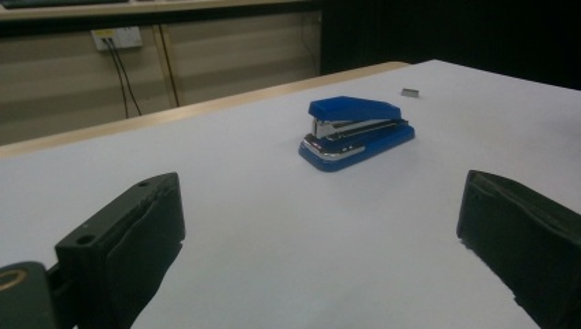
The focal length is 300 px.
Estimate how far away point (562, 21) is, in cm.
72.6
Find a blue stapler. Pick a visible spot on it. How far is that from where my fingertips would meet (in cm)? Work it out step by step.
Where the fingertips would meet: pixel (316, 184), depth ≈ 11.4 cm
Blue stapler: pixel (359, 126), depth ≈ 30.9 cm
Ahead = object depth − fingertip depth = 30.9 − 11.4 = 19.5 cm
Right of the fingertips ≈ 6.2 cm
Down from the fingertips ≈ -4.7 cm
Total distance = √(ahead² + right² + down²) = √(19.5² + 6.2² + (-4.7)²) = 21.0 cm
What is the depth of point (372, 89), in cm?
48.3
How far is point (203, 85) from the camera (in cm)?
150.2
